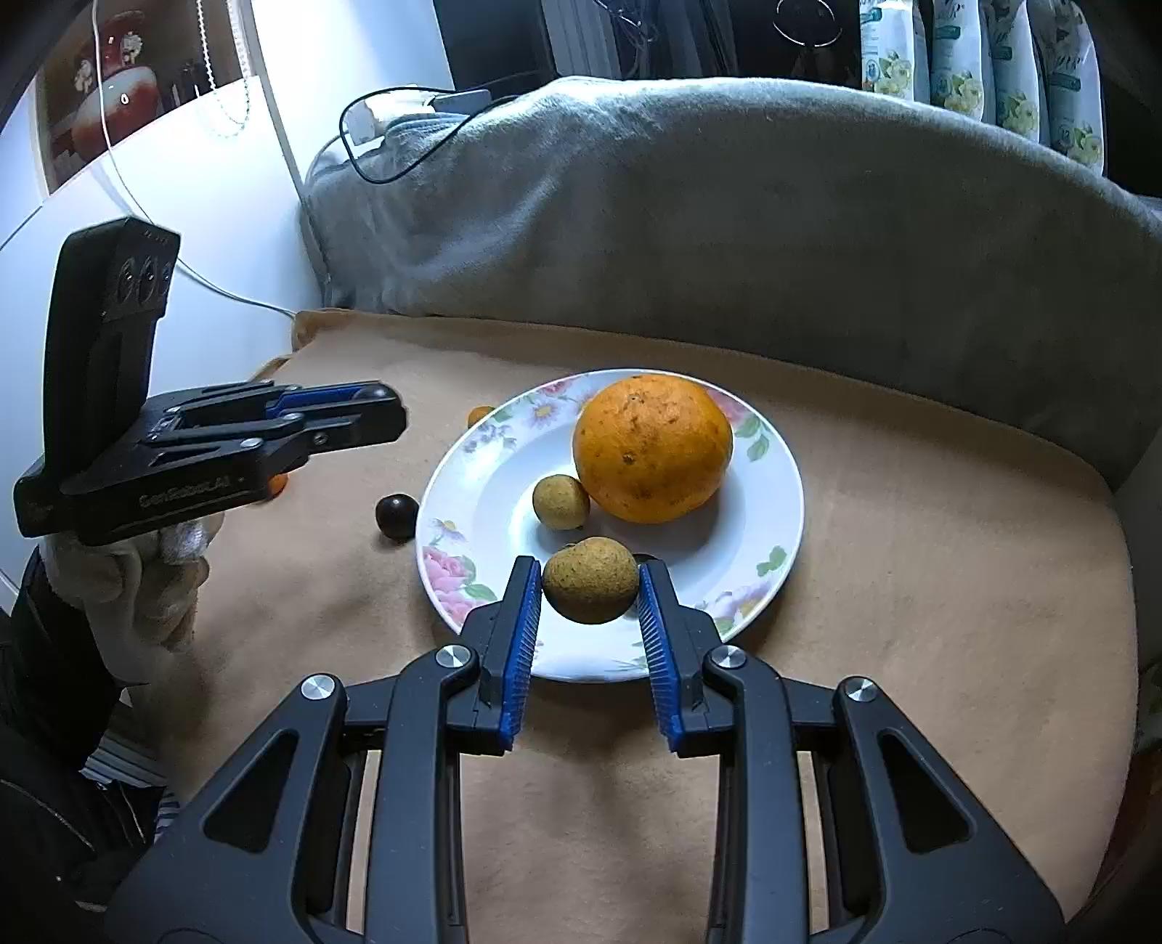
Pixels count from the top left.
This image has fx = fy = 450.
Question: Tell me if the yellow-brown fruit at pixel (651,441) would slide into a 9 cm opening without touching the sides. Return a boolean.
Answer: True

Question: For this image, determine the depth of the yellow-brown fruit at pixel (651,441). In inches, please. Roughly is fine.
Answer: 7 in.

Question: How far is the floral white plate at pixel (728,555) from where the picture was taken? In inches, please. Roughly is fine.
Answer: 7 in.

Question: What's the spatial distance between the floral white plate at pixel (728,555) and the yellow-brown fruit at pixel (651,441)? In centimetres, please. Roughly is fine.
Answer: 6 cm.

